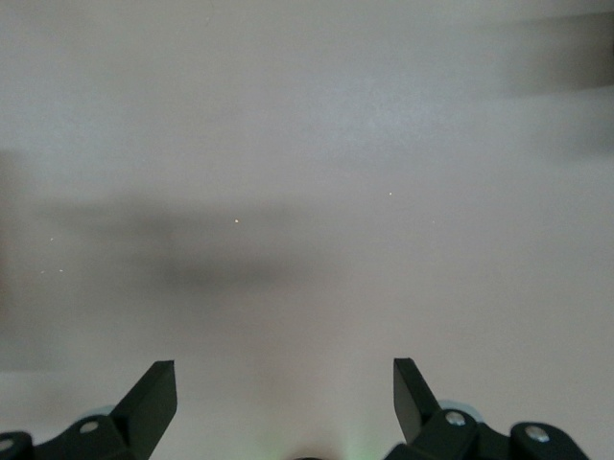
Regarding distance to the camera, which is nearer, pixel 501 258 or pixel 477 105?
pixel 477 105

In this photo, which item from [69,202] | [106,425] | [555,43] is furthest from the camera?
[69,202]

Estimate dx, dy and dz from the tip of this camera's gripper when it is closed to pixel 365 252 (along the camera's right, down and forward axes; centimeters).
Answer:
(10.0, -2.6, 43.4)

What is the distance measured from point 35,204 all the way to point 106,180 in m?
0.130

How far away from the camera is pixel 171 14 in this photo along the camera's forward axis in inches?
21.04

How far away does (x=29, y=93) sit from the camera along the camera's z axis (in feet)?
1.849

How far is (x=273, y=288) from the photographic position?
61.6 cm

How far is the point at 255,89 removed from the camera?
1.814 feet

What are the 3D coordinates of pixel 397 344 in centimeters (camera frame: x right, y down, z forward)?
(15.0, 19.2, 62.9)

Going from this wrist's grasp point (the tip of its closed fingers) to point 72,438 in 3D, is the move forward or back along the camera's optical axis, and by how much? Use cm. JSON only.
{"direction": "back", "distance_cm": 6.4}

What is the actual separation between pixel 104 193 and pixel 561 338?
2.596 feet

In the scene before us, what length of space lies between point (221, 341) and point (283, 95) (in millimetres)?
419

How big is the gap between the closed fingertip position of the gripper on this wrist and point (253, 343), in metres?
0.499

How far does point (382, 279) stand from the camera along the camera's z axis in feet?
1.987

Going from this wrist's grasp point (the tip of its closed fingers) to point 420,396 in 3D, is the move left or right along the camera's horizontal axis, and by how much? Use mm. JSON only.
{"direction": "right", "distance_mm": 47}

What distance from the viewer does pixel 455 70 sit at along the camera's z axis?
1.762ft

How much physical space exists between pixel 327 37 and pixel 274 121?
0.141 m

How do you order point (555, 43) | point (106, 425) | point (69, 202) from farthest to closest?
point (69, 202) → point (555, 43) → point (106, 425)

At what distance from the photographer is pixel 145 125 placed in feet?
1.863

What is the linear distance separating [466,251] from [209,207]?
416 millimetres

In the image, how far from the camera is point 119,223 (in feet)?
1.975

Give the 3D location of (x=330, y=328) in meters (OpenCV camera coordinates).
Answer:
(0.036, 0.163, 0.627)

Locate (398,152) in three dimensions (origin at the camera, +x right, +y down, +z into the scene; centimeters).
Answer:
(13.6, -12.0, 56.5)

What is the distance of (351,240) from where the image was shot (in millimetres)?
594

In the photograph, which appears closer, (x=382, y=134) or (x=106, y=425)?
(x=106, y=425)

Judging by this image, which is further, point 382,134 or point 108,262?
point 108,262

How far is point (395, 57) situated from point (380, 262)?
30.9 cm
